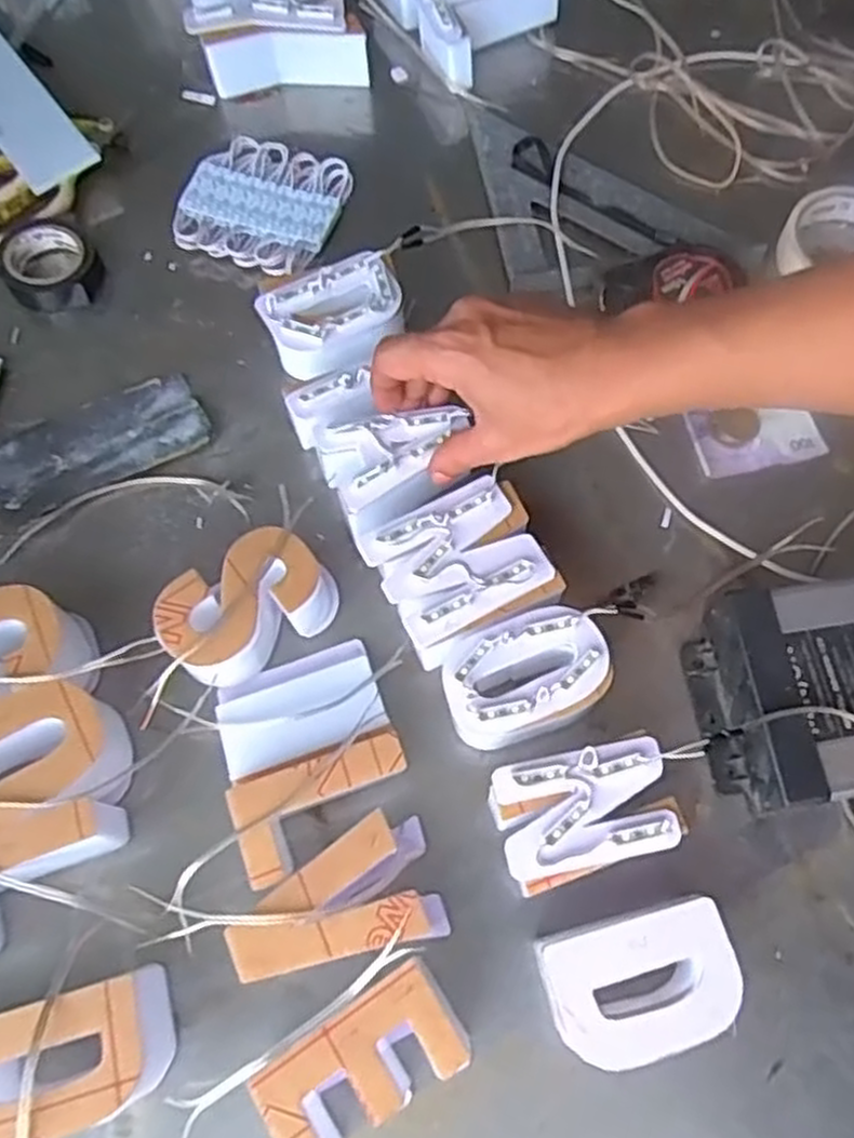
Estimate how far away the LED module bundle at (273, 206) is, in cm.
57.5
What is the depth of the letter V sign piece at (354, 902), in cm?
39.6
